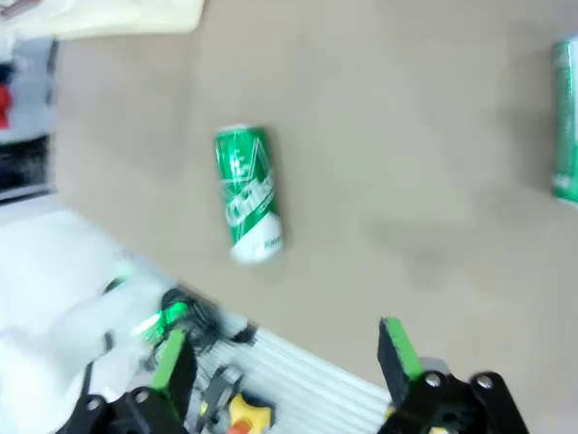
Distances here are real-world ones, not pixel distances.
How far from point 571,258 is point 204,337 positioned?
0.629m

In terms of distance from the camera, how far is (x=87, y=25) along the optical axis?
324 millimetres

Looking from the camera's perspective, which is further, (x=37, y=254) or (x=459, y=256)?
(x=37, y=254)

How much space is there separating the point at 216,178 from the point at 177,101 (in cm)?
11.3

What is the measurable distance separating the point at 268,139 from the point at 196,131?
10.2 cm

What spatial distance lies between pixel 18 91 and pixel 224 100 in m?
1.813

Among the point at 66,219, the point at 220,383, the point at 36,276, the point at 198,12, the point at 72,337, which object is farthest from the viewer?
the point at 66,219

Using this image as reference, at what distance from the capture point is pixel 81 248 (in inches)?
63.19

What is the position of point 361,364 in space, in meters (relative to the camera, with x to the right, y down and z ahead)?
(0.082, 0.168, 0.365)

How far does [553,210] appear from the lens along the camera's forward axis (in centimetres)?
23.4

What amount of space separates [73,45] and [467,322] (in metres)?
0.736

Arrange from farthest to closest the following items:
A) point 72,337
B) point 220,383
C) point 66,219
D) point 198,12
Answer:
point 66,219, point 220,383, point 72,337, point 198,12

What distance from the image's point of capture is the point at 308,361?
57.9 cm

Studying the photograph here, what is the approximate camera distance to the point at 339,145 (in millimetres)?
318

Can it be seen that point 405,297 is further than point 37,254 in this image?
No

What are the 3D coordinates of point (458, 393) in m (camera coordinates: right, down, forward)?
(0.053, 0.055, 0.089)

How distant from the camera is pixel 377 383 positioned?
14.15 inches

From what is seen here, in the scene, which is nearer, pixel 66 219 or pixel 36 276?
pixel 36 276

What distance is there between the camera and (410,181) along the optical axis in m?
0.294

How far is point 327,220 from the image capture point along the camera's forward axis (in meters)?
0.344

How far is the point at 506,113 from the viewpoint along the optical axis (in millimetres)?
238

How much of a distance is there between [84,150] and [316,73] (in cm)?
45.0

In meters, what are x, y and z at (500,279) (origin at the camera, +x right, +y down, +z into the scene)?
(0.193, 0.056, 0.271)
